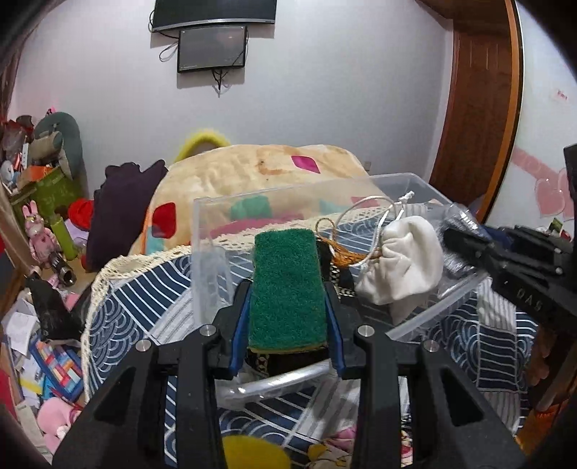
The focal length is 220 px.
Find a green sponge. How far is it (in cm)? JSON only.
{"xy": [287, 298], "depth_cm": 10.4}
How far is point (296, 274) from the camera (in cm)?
11.3
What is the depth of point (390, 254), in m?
0.15
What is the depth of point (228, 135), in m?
1.30
